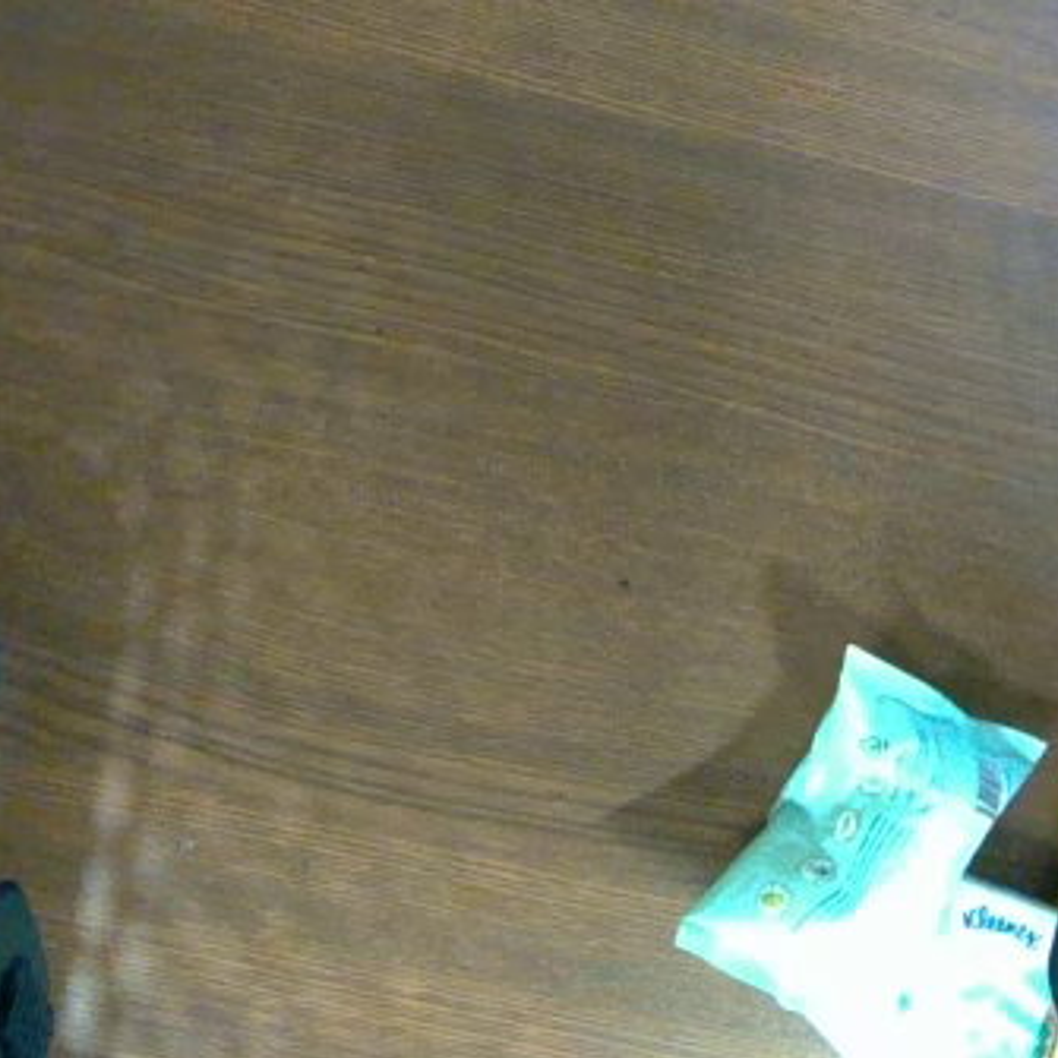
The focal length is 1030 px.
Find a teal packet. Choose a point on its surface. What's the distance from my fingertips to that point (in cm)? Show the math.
Where the fingertips would meet: at (546, 934), depth ≈ 9.5 cm
Teal packet: at (816, 917), depth ≈ 33.6 cm
Forward = object depth − fingertip depth = 33.6 − 9.5 = 24.1 cm
Right of the fingertips ≈ 8.6 cm
Down from the fingertips ≈ 8.0 cm
Total distance = √(forward² + right² + down²) = √(24.1² + 8.6² + 8.0²) = 26.8 cm
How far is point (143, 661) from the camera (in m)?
0.368
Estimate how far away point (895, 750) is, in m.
0.343
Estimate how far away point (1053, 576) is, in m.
0.389
